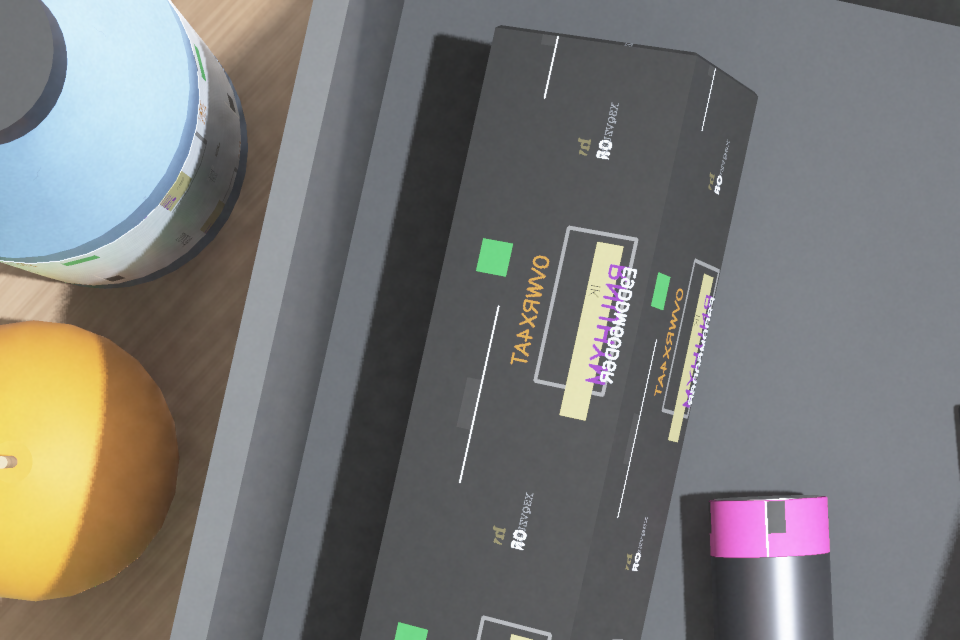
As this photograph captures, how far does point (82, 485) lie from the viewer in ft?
1.66

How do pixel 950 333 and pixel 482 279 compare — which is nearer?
pixel 482 279

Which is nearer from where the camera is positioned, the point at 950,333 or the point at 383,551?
the point at 383,551

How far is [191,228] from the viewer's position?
20.67 inches

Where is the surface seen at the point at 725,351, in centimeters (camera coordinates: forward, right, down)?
(55.5, 5.5, 0.7)

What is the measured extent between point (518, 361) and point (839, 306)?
8.6 cm

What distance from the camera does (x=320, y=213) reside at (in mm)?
474

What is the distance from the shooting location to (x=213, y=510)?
0.44 m

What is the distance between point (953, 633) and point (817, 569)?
4.3cm

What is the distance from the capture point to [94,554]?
51.3cm

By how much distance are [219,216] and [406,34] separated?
60 mm

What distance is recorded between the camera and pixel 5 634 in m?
0.56

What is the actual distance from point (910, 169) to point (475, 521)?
0.13m

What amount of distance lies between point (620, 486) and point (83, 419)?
111 mm

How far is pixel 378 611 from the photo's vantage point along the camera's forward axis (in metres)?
0.52

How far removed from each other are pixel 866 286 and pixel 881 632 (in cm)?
7.8

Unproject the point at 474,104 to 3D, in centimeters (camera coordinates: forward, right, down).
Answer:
(55.8, -0.1, -4.9)

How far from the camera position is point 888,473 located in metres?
0.55

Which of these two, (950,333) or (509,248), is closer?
(509,248)

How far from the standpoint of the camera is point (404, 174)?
55.8 cm

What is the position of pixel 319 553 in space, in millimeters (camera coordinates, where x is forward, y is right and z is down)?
(554, -36, 53)
